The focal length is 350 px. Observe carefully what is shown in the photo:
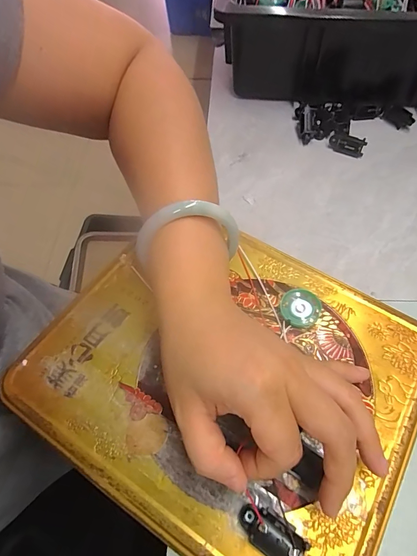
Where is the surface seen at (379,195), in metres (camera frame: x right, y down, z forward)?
(0.161, -0.077, 0.313)

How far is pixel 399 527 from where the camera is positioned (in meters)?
0.185

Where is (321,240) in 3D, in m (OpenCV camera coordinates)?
(0.097, -0.031, 0.287)

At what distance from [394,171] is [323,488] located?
29.5cm

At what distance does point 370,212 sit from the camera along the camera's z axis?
0.304m

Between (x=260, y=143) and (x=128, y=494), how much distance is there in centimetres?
32.5

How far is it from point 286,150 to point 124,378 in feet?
0.890

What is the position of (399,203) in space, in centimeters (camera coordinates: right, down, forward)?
(17.6, -6.9, 30.6)

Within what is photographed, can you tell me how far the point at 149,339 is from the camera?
0.241 m

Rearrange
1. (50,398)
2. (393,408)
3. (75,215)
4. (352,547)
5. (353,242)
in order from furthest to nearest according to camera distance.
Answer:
(75,215) → (353,242) → (50,398) → (393,408) → (352,547)

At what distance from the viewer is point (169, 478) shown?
0.192m

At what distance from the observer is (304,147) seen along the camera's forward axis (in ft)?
1.176

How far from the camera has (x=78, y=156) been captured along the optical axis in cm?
161.0

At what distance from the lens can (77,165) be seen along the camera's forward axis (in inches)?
64.48

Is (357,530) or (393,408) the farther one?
(393,408)

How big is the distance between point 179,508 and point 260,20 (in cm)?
38.1

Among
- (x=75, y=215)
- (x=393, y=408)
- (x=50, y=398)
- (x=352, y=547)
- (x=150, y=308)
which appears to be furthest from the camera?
(x=75, y=215)

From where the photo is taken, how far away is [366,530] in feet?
0.553

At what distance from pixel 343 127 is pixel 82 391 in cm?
34.2

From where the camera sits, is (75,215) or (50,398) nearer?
(50,398)

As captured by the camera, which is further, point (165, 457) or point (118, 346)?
point (118, 346)

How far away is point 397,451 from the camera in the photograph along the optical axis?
0.613 ft

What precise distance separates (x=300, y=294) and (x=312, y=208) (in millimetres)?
108
